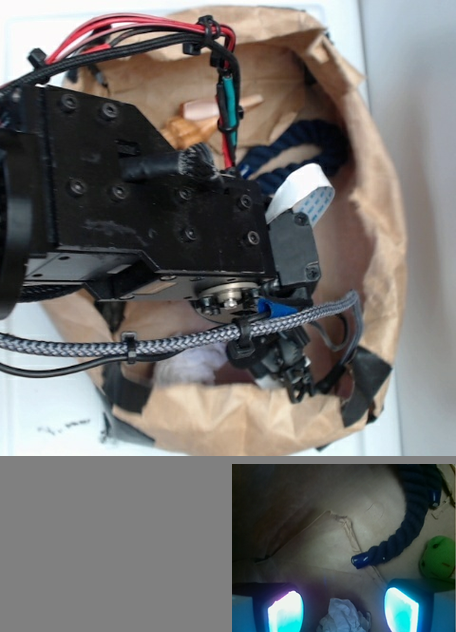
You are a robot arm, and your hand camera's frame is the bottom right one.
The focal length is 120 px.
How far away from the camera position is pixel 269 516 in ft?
0.347

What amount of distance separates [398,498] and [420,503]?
0.071 feet

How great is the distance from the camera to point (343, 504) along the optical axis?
0.408ft

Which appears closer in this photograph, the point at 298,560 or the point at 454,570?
the point at 454,570

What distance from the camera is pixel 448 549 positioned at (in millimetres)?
81

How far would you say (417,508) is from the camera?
0.321 feet

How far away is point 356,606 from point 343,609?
0.026 meters

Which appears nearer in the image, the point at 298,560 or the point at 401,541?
the point at 401,541

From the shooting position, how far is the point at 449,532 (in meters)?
0.098

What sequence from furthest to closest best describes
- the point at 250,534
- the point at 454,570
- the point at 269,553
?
the point at 269,553
the point at 250,534
the point at 454,570

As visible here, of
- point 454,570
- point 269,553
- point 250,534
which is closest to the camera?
point 454,570

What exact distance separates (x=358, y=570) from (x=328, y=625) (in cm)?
5.7

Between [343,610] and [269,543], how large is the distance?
0.103 m

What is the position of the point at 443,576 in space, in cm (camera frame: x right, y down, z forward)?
(8.1, 2.1, 8.1)

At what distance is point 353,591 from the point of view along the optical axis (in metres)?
0.119

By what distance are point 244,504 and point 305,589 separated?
10.1cm

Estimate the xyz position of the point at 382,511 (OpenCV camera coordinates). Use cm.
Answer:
(4.5, -3.8, 11.4)

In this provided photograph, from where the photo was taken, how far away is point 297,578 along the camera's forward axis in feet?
0.443

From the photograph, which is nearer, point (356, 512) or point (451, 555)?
point (451, 555)

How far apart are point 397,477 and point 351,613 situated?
0.448 ft

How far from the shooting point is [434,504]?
0.098 metres

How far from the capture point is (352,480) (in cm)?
12.1

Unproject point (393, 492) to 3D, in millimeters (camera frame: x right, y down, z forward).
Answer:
(55, -58, 112)
